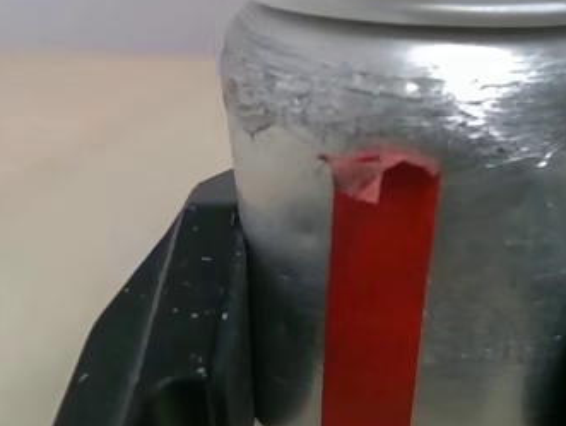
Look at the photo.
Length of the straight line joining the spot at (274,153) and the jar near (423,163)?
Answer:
Approx. 1.5cm.
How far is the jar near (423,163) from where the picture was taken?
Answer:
Approx. 5.7cm.
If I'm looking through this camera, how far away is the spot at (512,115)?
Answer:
Approx. 5.7cm.
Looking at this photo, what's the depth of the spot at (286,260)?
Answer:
Approx. 6.8cm.
